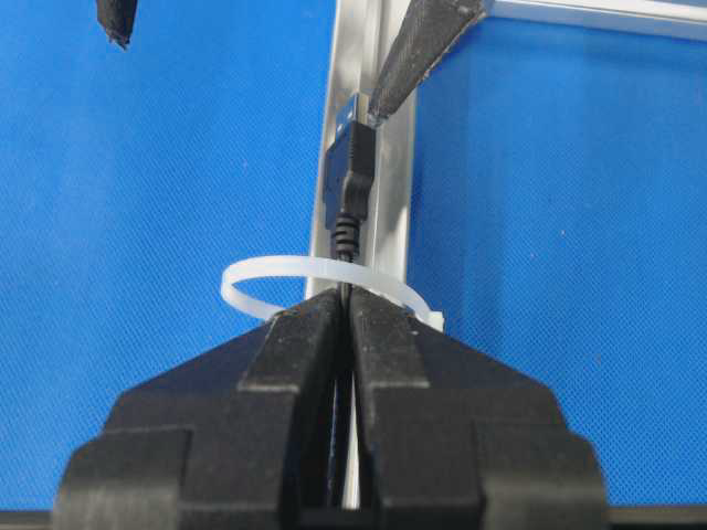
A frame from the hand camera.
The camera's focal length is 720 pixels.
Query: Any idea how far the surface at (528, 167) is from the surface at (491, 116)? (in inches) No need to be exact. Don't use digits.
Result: one inch
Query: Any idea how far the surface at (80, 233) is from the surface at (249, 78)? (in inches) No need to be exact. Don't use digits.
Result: three inches
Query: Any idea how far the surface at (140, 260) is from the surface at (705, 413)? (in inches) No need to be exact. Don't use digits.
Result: eight inches
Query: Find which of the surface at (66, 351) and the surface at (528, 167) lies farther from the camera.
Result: the surface at (528, 167)
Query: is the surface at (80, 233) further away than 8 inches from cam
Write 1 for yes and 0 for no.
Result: 1
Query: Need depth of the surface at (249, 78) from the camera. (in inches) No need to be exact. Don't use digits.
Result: eleven inches
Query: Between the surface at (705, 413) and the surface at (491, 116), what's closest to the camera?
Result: the surface at (705, 413)
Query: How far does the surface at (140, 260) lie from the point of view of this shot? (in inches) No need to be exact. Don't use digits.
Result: ten inches
